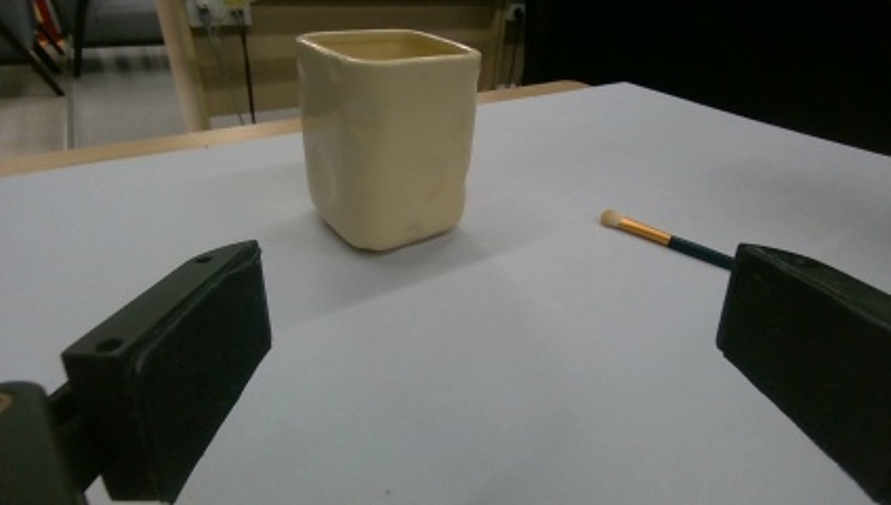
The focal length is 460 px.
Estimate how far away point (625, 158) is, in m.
0.432
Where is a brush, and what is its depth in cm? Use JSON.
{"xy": [614, 219], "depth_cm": 32.0}
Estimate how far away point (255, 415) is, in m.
0.180
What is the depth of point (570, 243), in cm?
30.3
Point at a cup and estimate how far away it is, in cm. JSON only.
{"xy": [387, 78], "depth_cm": 21.3}
